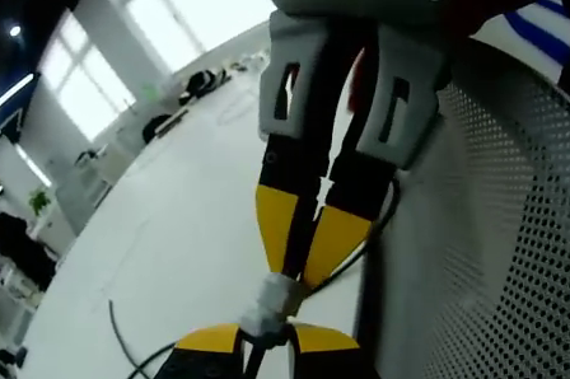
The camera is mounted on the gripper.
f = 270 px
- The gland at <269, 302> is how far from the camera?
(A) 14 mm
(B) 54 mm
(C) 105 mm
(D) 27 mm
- C
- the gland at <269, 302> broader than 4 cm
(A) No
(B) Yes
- A
